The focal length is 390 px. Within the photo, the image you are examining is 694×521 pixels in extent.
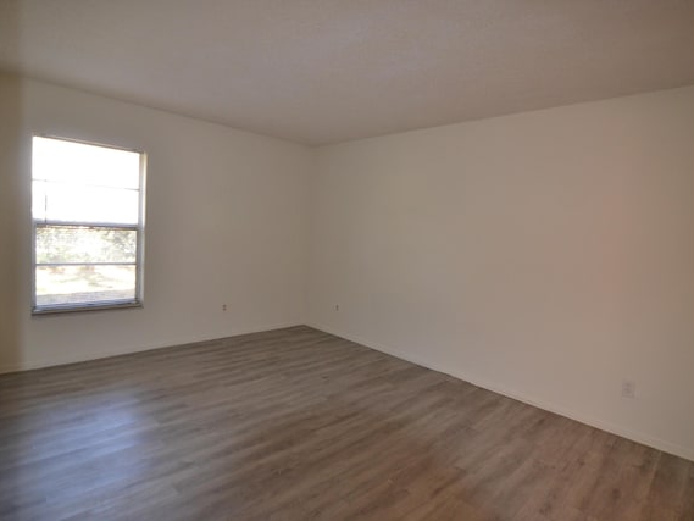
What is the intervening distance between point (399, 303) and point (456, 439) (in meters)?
1.94

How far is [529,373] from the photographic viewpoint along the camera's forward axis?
11.4 feet

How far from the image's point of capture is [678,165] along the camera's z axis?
8.93 feet

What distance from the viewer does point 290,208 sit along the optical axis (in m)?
5.48

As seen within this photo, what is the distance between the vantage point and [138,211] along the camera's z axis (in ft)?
13.7

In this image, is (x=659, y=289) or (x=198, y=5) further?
(x=659, y=289)

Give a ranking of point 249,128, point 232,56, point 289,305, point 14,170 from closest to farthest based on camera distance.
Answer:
point 232,56, point 14,170, point 249,128, point 289,305

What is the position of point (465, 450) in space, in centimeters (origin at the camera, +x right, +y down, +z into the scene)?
(80, 129, 265)

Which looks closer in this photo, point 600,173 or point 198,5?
point 198,5

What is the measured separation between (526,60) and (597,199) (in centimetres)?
130

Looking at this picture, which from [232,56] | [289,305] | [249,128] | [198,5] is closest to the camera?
[198,5]

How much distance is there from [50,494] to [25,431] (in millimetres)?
811

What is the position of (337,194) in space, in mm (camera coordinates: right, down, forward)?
(-132, -894, 5325)

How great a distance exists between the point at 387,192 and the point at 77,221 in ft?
10.6

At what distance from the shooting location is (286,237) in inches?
215

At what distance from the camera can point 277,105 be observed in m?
3.67

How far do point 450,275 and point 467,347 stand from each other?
0.74 m

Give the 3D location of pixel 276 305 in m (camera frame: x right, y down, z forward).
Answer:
(-0.98, 0.63, 5.44)

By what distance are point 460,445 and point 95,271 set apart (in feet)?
12.2

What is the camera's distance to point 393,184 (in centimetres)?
460

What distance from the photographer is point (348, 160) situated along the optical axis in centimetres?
515

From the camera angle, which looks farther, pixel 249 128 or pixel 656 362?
pixel 249 128

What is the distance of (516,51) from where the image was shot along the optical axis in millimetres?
2349
